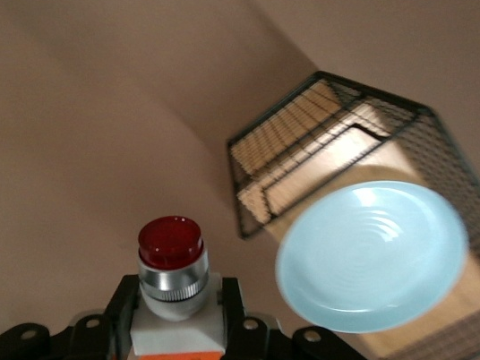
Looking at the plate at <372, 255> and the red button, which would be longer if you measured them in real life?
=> The plate
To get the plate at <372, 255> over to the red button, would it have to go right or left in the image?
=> Left
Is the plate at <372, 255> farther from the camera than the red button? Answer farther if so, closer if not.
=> Farther
